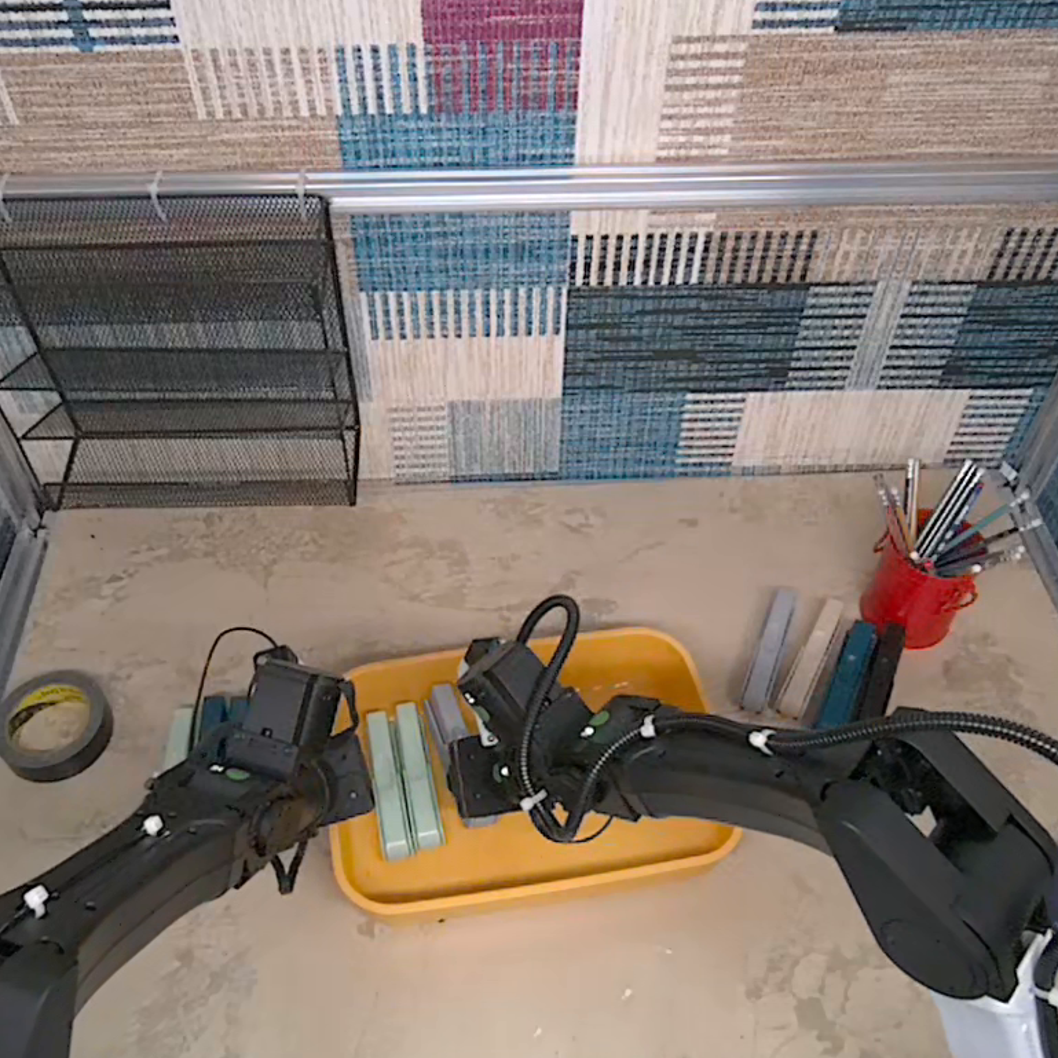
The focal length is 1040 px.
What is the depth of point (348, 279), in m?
1.06
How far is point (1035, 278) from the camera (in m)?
1.07
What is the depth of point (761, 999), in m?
0.86
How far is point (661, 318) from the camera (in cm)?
110.7
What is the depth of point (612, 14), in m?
0.85
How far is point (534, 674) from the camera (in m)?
0.77
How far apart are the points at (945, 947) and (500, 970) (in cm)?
43.7
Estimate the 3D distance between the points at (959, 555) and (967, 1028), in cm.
57.1
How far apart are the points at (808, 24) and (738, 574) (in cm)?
53.5
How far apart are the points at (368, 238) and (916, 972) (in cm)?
79.9
